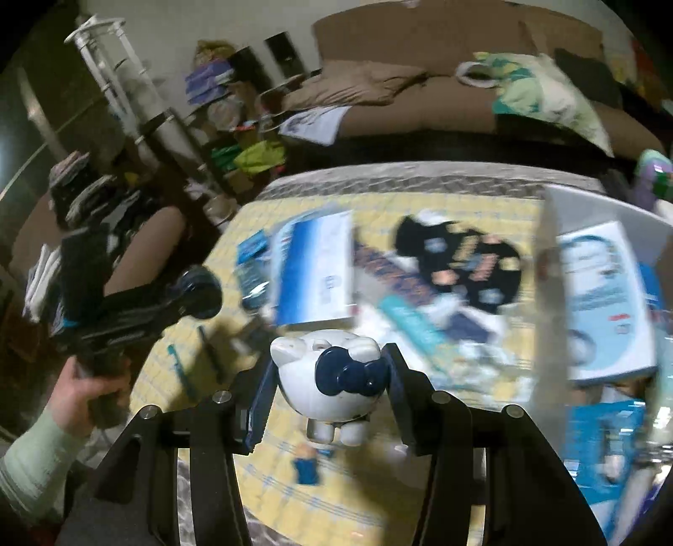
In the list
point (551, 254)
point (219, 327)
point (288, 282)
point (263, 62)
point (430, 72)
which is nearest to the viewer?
point (551, 254)

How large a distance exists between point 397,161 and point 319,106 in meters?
0.41

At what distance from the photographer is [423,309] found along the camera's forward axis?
0.27m

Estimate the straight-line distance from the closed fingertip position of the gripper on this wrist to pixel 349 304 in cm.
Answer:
15.7

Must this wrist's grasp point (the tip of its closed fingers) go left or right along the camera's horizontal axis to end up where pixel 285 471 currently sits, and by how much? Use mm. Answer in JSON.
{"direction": "left", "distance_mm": 50}

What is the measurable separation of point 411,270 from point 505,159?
31.00 inches

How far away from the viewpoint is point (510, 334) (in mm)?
226

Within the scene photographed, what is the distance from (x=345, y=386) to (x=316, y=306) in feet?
0.70

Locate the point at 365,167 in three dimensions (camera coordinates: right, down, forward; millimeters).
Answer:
(76, -245, 530)

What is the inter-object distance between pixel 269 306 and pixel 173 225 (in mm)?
745

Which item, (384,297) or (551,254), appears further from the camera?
(384,297)

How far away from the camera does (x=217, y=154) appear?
4.689 feet

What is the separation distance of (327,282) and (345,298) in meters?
0.03

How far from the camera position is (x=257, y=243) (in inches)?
17.79

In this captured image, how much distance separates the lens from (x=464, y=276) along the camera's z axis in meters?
0.28

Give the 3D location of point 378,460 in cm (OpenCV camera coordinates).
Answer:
(4.7, 17.7, 20.7)

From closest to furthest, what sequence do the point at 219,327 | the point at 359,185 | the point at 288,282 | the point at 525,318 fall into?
the point at 525,318 < the point at 288,282 < the point at 219,327 < the point at 359,185

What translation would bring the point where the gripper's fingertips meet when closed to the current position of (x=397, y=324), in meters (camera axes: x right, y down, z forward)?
(0.070, 0.011, 0.140)

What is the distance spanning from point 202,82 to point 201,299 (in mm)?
1805

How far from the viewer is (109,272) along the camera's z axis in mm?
669

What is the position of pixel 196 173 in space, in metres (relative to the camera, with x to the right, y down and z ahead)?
(-0.752, -0.594, 1.230)

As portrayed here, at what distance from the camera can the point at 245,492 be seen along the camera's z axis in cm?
21.2

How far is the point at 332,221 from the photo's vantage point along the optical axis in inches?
14.40

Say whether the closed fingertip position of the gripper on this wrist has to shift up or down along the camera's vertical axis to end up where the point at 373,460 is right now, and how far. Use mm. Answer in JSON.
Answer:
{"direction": "down", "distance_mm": 142}

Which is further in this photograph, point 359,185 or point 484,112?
point 484,112

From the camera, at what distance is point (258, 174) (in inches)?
52.23

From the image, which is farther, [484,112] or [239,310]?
[484,112]
